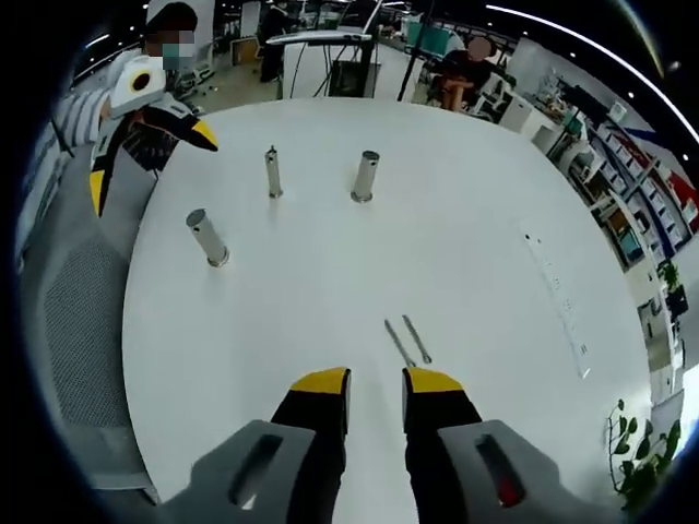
From where this photo was taken, how far away is pixel [379, 337]? Reply in plain English. Answer: 200 mm or so.
How much larger is the depth of pixel [236, 164] than that of pixel [300, 359]? Reply in plain English. Answer: Pixel [236, 164] sits 106 mm further back.
Is it pixel [271, 94] or pixel [331, 141] that's closer to the camera? Reply in plain English. Answer: The nearer one is pixel [331, 141].
